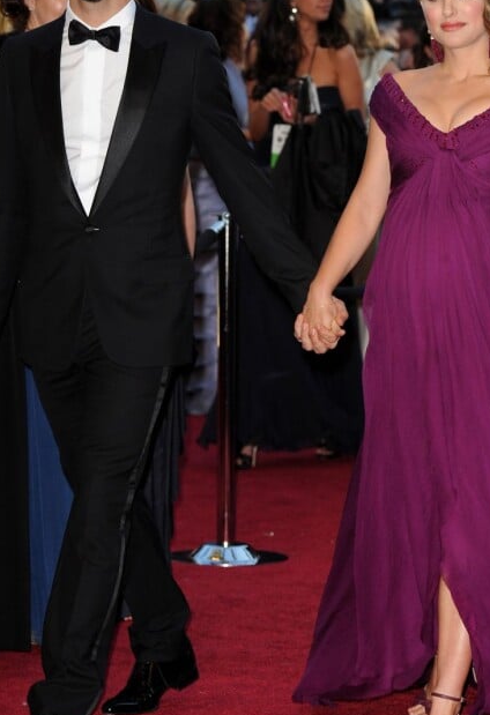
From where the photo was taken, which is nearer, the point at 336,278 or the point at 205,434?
the point at 336,278

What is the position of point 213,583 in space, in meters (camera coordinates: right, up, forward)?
(-0.10, -0.75, 6.20)

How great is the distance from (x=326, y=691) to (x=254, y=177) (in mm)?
1286

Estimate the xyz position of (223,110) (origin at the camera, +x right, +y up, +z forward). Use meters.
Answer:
(-0.05, 0.58, 4.36)

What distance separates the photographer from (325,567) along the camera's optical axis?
253 inches

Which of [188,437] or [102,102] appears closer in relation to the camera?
[102,102]

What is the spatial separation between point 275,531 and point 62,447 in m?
2.73

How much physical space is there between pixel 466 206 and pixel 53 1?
5.80 ft

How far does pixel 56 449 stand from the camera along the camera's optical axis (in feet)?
17.5

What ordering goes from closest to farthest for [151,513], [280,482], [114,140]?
[114,140] → [151,513] → [280,482]

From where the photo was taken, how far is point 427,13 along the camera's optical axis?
4426mm

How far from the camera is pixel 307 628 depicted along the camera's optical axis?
5550mm

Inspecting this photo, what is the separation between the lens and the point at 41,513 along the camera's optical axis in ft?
17.4

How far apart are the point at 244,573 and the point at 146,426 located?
2.16m

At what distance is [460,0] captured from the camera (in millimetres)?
4374

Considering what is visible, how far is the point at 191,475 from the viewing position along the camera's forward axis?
8.32 m

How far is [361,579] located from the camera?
454 centimetres

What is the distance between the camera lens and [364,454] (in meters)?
4.55

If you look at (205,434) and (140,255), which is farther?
(205,434)

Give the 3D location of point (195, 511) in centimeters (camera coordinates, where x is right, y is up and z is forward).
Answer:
(-20, -61, 748)

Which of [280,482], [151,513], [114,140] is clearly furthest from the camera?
[280,482]

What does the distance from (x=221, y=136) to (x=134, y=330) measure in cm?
50

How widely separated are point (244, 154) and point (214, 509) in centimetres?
333
